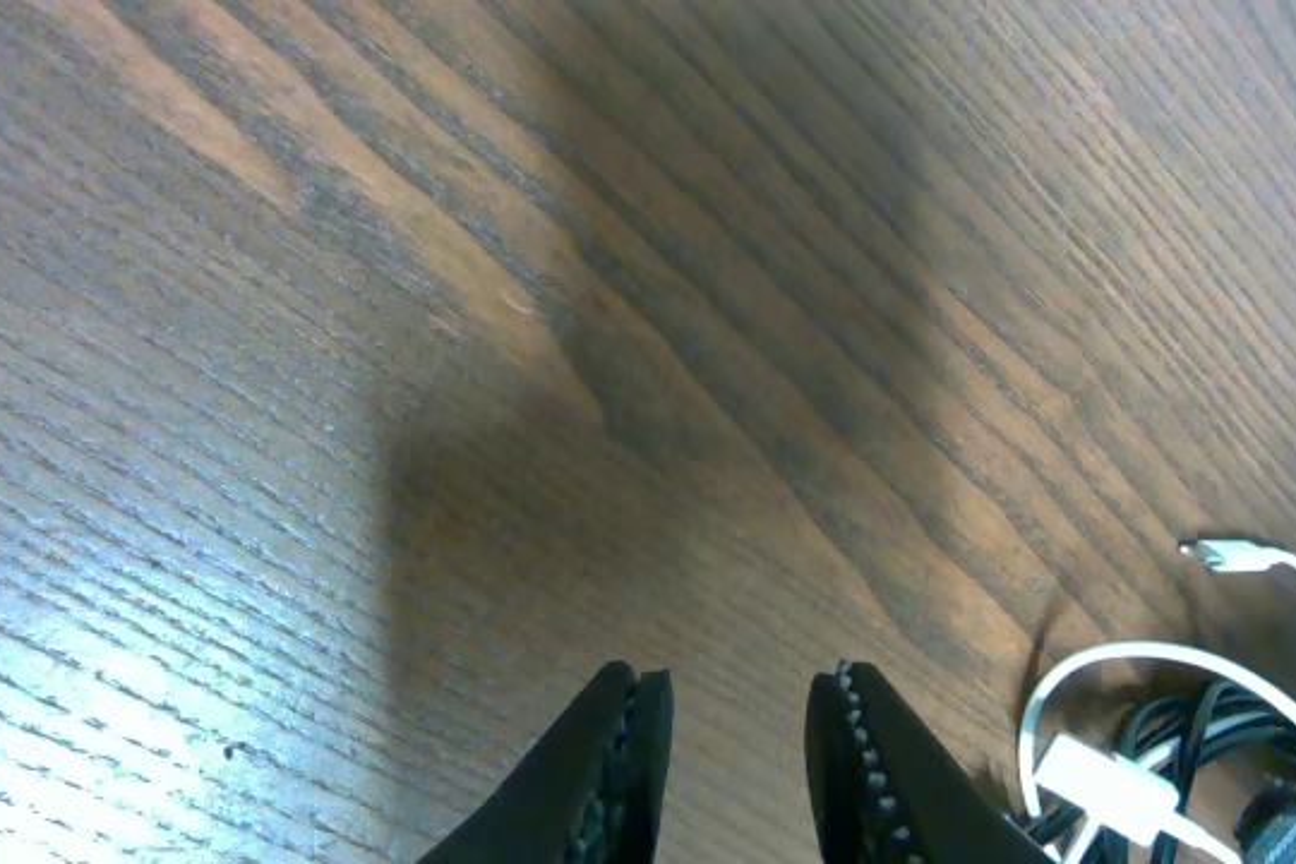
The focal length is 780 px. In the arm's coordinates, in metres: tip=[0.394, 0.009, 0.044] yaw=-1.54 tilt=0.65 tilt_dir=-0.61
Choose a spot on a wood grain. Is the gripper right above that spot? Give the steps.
Wood grain: pixel (723, 339)
Going straight down, the gripper lands at: (615, 625)
Error right in the image ≈ 0.021 m
Error up in the image ≈ 0.054 m
Image right, in the arm's axes = (cos(yaw), sin(yaw)) = (cos(-1.54), sin(-1.54)) = (0.031, -1.000)
Image up, in the arm's axes = (-sin(yaw), cos(yaw)) = (1.000, 0.031)
Move = error right × image right + error up × image up = 0.021 × (0.031, -1.000) + 0.054 × (1.000, 0.031) = (0.055, -0.019) m
New position = tip + move = (0.394, 0.009) + (0.055, -0.019) = (0.449, -0.010) m
Length of the move = √(0.055² + (-0.019)²) = 0.058 m
Lined up (within 0.02 m)? 0.058 ≥ 0.02, so no
